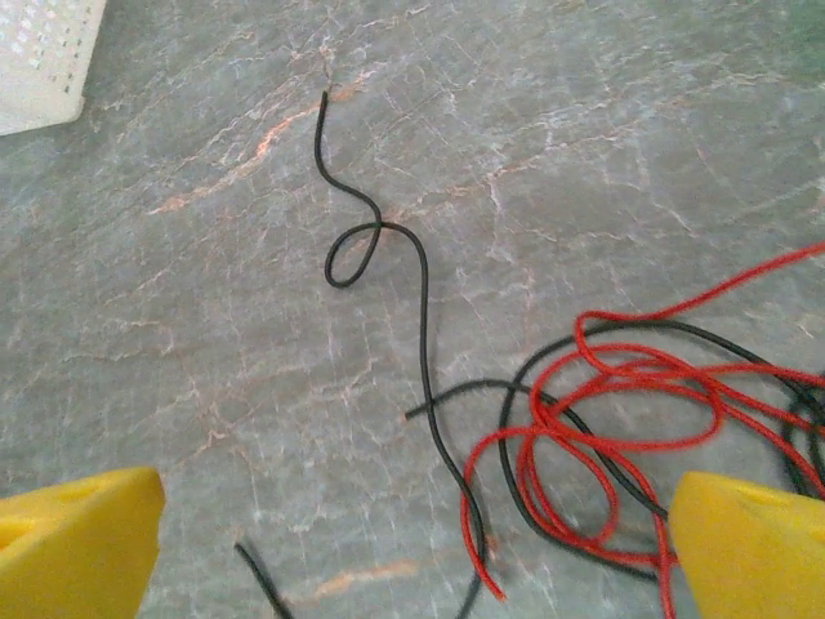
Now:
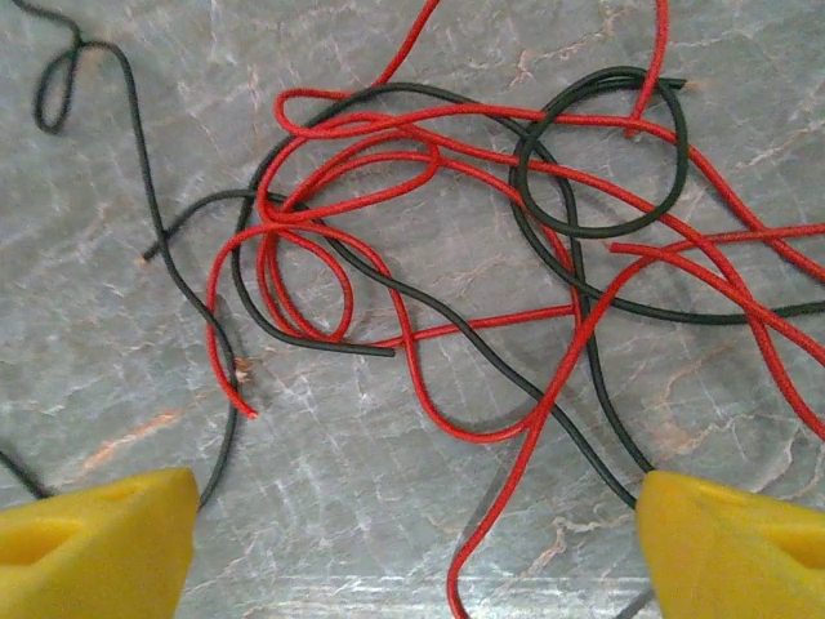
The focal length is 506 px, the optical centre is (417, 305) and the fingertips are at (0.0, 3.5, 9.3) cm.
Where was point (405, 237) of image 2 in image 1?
[666, 461]
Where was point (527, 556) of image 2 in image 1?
out of view
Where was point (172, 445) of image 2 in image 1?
[406, 594]
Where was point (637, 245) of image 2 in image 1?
out of view
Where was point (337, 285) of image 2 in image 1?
[594, 492]
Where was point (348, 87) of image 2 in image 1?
[622, 308]
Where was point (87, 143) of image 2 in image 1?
[366, 302]
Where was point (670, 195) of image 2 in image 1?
out of view
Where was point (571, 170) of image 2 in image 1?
out of view
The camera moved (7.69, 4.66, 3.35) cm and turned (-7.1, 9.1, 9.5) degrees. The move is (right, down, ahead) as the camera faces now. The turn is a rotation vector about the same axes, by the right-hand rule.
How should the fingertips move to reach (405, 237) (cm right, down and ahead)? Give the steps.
Match in image 1: (666, 461)
Lens distortion: small
Without the rotation = (666, 461) rotated by (7.1, -9.1, -9.5) degrees = (583, 354)
Shift in x = 583 - 405 = 178 px
Pixels from centre = 583 - 417 = 166 px
Depth = (focal length * move right - pixels from centre * move ahead) / shift = (506 * 7.69 - 166 * 3.35) / 178 = (3891.14 - 556.1) / 178 = 3335.04 / 178 = 18.7 cm
Right of the camera = (x - centre x) * depth / focal length = (405 - 417) * 18.7 / 506 = -0.4 cm
Down from the camera = (y - centre y) * depth / focal length = (237 - 305) * 18.7 / 506 = -2.5 cm
From the fingertips = (right, down, depth) - fingertips = (-0.4, -2.5, 18.7) - (0.0, 3.5, 9.3) = (-0.4, -6.0, 9.4) cm
Would the fingertips close on that exact spot? no
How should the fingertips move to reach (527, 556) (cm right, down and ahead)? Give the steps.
Match in image 1: out of view, so can't triangulate
Depth ≈ 16.7 cm
Right of the camera = (x - centre x) * depth / focal length = (527 - 417) * 16.7 / 506 = 3.6 cm
Down from the camera = (y - centre y) * depth / focal length = (556 - 305) * 16.7 / 506 = 8.3 cm
From the fingertips = (right, down, depth) - fingertips = (3.6, 8.3, 16.7) - (0.0, 3.5, 9.3) = (3.6, 4.8, 7.4) cm
Would the fingertips close on that exact spot? no
